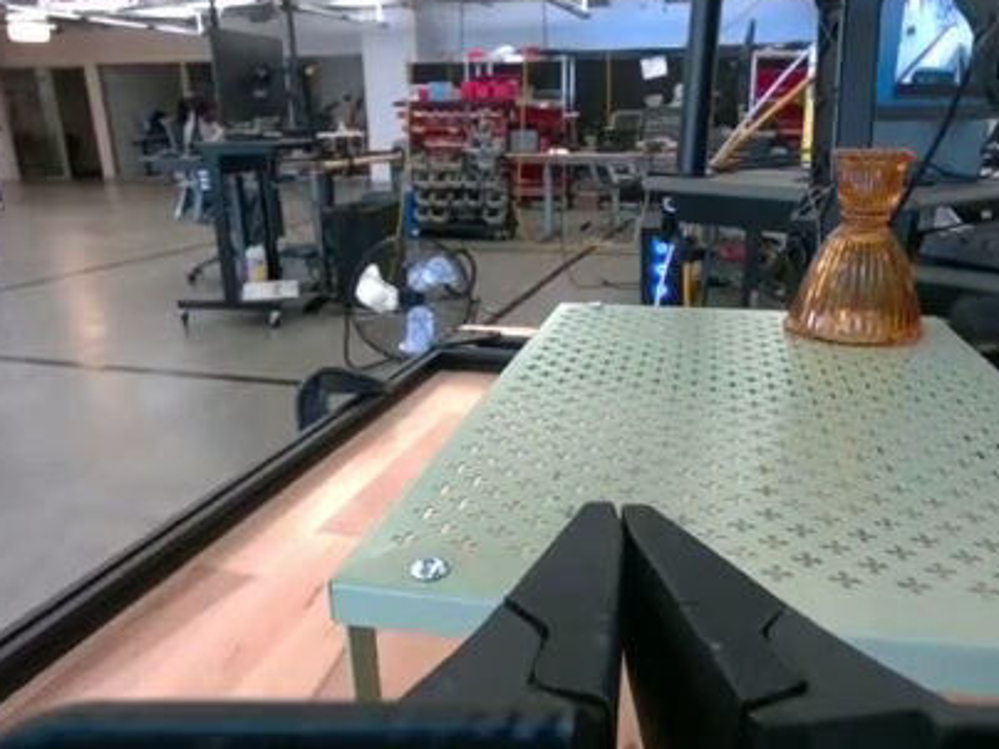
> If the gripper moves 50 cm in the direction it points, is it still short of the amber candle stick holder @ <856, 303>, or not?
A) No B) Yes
A)
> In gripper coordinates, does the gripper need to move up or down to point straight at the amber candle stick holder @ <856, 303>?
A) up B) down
B)
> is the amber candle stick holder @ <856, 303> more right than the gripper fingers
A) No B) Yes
B)
